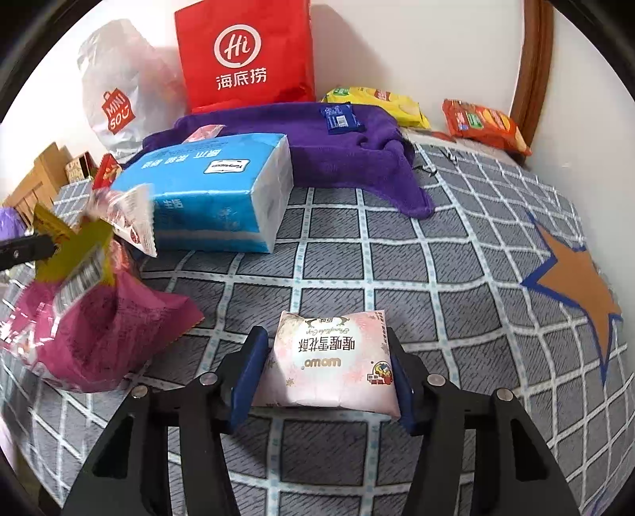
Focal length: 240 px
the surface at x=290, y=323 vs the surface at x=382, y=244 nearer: the surface at x=290, y=323
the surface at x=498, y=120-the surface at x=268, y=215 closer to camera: the surface at x=268, y=215
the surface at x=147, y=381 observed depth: 9.9 cm
